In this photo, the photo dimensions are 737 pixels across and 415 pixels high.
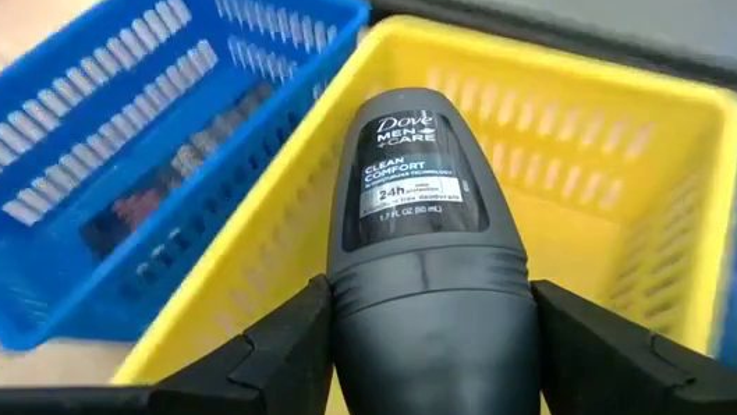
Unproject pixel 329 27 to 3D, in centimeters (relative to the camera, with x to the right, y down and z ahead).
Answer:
(-1.6, -7.4, 18.7)

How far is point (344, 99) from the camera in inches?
5.84

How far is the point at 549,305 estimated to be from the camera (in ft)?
0.291

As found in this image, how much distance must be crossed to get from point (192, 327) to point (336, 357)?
4.6cm

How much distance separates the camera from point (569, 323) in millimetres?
81

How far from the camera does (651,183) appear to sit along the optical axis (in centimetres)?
14.0

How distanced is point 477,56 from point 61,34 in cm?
17.3

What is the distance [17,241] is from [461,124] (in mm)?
193

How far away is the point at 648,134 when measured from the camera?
0.434 feet

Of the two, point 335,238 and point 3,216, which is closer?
point 335,238

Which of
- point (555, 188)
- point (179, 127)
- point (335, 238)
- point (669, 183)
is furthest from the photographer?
point (179, 127)

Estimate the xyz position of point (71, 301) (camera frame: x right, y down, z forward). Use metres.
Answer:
(-0.083, 0.026, 0.127)

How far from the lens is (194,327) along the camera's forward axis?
118 millimetres

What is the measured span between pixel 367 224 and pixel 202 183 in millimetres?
69

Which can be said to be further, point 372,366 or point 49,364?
point 49,364

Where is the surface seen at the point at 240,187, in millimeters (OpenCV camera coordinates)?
(-44, -7, 158)

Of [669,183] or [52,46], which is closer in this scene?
[669,183]

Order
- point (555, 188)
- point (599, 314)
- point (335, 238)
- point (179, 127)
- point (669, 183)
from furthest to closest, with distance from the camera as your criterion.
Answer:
1. point (179, 127)
2. point (555, 188)
3. point (669, 183)
4. point (335, 238)
5. point (599, 314)

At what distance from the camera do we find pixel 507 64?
0.475 ft

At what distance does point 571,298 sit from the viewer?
9.0cm

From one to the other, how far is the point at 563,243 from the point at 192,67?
0.655ft

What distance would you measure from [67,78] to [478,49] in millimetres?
174

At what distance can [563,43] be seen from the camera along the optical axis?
20.8 cm
